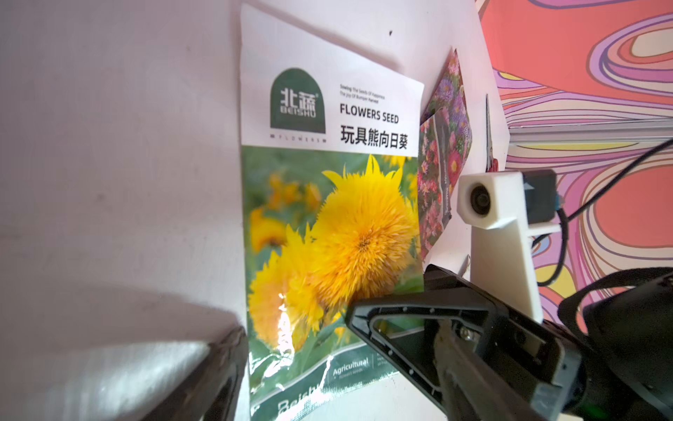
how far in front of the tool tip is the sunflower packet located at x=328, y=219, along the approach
Approximately 4 cm.

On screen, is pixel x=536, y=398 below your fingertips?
Yes.

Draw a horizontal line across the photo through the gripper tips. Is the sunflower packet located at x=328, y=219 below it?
No.

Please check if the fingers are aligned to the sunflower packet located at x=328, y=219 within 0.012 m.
No.

